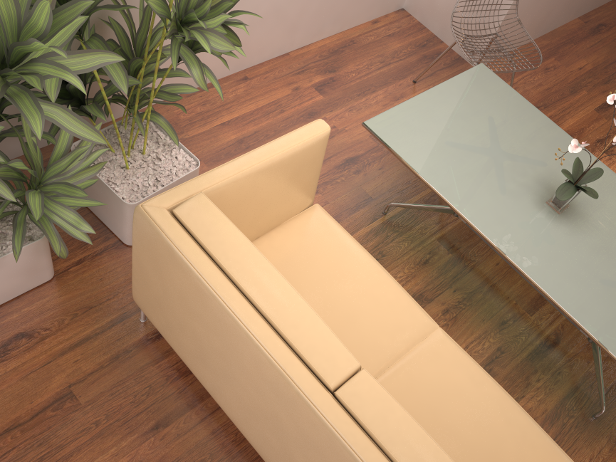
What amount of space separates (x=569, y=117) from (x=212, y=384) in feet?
10.6

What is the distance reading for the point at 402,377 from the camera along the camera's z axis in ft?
7.72

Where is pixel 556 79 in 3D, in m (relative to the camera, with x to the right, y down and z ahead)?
(1.75, -1.06, 4.60)

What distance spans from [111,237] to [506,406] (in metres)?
1.88

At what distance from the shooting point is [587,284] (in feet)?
8.74

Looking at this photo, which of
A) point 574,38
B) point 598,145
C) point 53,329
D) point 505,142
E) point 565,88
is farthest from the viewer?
point 574,38

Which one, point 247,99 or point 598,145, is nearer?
point 247,99

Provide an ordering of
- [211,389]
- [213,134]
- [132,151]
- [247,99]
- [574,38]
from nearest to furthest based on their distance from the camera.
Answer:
[211,389]
[132,151]
[213,134]
[247,99]
[574,38]

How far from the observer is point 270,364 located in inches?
73.2

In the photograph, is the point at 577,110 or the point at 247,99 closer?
the point at 247,99

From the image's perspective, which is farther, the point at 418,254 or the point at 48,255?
the point at 418,254

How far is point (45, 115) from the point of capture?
5.96ft

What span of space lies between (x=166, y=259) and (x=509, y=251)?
1447mm

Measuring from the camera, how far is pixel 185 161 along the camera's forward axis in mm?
2922

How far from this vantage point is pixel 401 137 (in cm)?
296

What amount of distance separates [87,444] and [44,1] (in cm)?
159

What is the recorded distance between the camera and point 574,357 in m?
3.13

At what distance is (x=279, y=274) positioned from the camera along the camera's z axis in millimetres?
1989

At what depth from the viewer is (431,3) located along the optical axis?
449 cm

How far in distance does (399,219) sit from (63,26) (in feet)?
7.10

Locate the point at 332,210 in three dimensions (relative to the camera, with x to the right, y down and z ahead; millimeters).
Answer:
(127, -106, 3350)

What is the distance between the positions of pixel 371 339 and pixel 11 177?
4.70 feet

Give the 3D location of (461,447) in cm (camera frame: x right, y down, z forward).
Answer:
(56, 78, 222)
